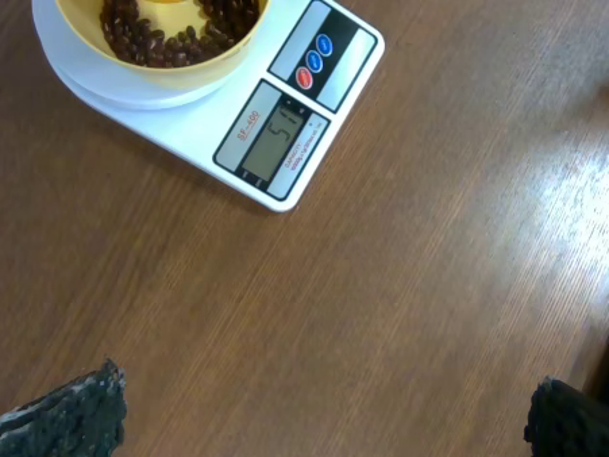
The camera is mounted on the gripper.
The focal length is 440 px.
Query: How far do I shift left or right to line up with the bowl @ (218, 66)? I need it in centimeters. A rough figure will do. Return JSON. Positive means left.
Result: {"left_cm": 7}
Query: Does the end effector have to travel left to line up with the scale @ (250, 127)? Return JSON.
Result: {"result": true}
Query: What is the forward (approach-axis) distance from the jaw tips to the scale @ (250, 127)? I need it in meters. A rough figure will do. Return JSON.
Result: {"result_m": 0.23}
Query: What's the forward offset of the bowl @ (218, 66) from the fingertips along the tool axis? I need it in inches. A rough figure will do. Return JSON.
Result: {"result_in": 8}
